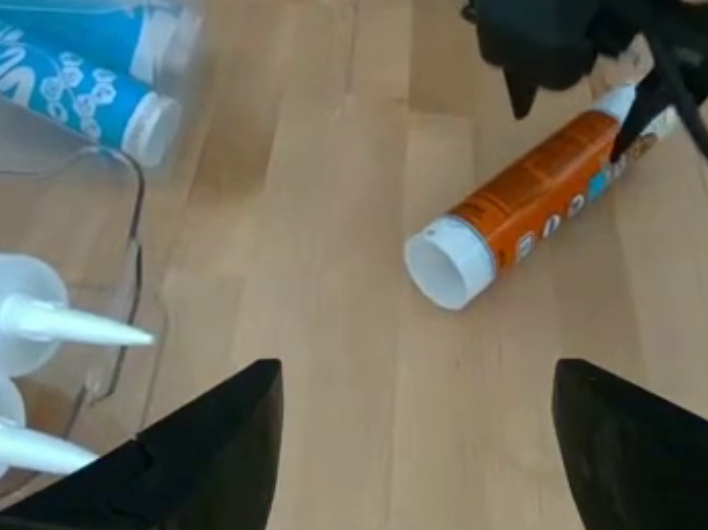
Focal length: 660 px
closest between pixel (484, 335) and pixel (103, 510) = pixel (103, 510)
more distant: pixel (184, 425) or pixel (584, 31) = pixel (584, 31)
farther item, pixel (251, 325) vs pixel (219, 9) = pixel (219, 9)
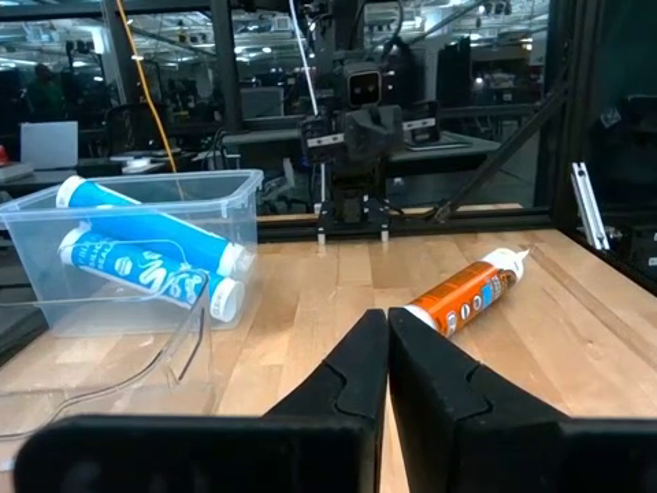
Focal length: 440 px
closest between pixel (62, 355) and pixel (463, 369) = pixel (463, 369)
more distant: pixel (196, 366) or pixel (407, 140) = pixel (407, 140)
farther item, pixel (463, 354) vs pixel (253, 325) = pixel (253, 325)
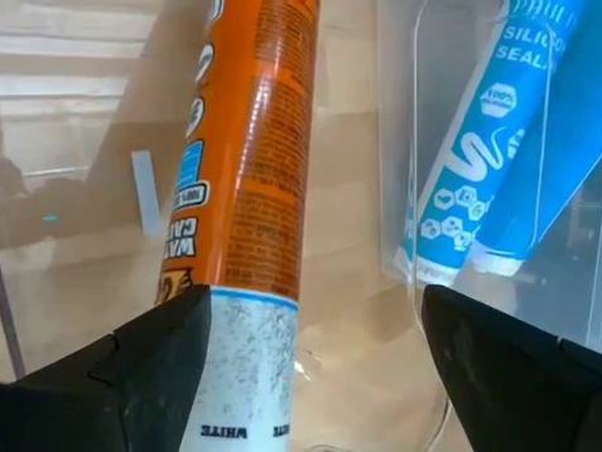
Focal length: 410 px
closest between pixel (375, 426) and pixel (237, 185) = pixel (237, 185)
more distant: pixel (186, 176) or pixel (514, 97) = pixel (514, 97)
farther item, pixel (257, 97) vs pixel (395, 423) = pixel (395, 423)
